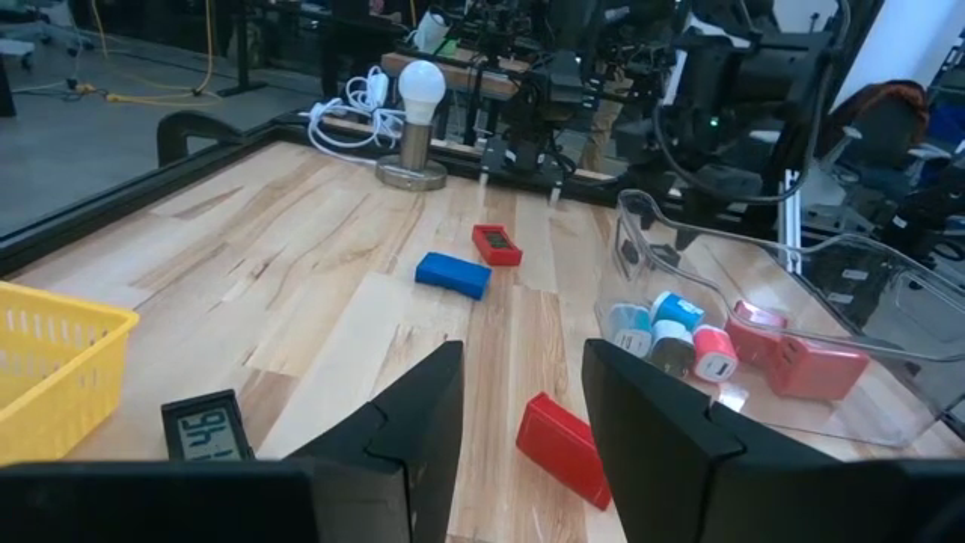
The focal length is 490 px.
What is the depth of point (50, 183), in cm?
238.1
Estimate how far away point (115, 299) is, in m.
0.342
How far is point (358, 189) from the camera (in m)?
0.616
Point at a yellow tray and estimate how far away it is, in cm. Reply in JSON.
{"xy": [65, 334], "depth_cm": 24.6}
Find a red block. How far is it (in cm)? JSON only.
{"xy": [816, 371], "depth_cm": 36.3}
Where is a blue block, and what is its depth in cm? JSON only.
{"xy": [447, 272], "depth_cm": 43.6}
